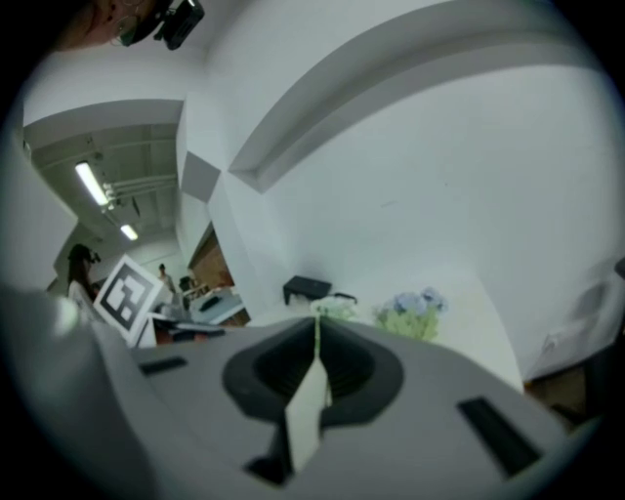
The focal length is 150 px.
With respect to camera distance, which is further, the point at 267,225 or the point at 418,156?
the point at 267,225

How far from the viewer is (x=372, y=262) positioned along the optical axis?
510 mm

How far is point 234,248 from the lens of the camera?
2.421 ft

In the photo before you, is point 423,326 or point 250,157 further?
point 250,157

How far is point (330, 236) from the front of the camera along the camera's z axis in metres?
0.590

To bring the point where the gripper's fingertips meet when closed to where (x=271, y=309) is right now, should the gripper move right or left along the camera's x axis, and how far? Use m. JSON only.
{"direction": "left", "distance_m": 0.186}

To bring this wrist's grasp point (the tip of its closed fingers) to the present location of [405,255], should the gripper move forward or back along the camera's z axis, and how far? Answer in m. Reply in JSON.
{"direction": "forward", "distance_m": 0.325}

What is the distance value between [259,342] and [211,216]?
3.610 feet

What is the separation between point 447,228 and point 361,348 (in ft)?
1.515

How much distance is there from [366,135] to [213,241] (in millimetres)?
1930

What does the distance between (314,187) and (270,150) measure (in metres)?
0.332

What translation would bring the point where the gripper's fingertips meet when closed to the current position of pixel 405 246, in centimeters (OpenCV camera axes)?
(30.2, -5.4, 31.9)

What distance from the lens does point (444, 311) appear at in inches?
9.84

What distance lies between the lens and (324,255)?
2.079 feet

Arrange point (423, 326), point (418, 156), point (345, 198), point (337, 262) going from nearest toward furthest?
1. point (423, 326)
2. point (418, 156)
3. point (345, 198)
4. point (337, 262)

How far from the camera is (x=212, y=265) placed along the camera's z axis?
78.57 inches

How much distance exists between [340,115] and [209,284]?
3.395 meters

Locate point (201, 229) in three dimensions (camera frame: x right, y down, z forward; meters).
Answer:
(-1.208, -0.195, 1.372)

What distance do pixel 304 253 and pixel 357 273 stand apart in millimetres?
274

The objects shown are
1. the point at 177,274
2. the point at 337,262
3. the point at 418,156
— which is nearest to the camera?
the point at 418,156

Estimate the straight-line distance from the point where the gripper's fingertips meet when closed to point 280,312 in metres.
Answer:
0.547

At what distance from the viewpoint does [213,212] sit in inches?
33.14

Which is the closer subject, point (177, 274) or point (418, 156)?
point (418, 156)

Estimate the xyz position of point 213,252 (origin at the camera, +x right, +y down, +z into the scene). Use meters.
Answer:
(-1.349, 0.073, 1.773)

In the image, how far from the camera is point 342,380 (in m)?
0.074

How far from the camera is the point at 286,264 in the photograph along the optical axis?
0.804m

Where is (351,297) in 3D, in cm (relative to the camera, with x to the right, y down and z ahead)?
(13.7, 18.2, 50.9)
